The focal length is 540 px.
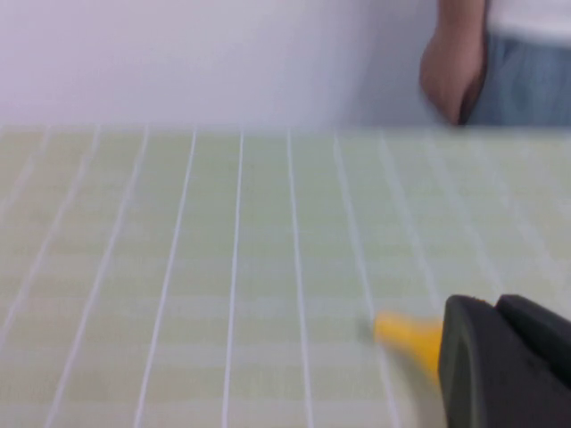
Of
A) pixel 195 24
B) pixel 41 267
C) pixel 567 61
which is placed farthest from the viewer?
pixel 195 24

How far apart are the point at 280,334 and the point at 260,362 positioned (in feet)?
0.085

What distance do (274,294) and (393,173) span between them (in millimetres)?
202

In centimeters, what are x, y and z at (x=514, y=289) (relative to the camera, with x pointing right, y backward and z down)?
(17.1, -40.3, 4.7)

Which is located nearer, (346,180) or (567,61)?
(346,180)

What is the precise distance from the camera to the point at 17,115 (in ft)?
2.622

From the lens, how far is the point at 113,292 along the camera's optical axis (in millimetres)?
387

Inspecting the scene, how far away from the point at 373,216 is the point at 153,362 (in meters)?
0.225

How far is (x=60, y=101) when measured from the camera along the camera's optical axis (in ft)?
2.578

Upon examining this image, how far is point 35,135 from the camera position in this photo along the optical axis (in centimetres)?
55.2

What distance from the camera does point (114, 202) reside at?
0.470m

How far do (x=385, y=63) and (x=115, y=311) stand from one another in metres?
0.563

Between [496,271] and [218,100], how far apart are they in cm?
50.6

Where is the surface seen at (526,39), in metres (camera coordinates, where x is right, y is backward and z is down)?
(0.272, -0.609, -0.208)

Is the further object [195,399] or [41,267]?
[41,267]

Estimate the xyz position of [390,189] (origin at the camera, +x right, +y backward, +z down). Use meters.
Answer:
(0.100, -0.502, -0.034)

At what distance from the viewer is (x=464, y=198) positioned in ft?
1.627

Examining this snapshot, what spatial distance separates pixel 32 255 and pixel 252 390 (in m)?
0.207

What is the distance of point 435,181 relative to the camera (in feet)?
1.691

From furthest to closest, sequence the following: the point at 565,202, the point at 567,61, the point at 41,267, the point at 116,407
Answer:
the point at 567,61 > the point at 565,202 > the point at 41,267 > the point at 116,407

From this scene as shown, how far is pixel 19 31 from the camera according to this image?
73.2cm

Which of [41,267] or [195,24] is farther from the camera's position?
[195,24]

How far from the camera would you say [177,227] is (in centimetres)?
44.7
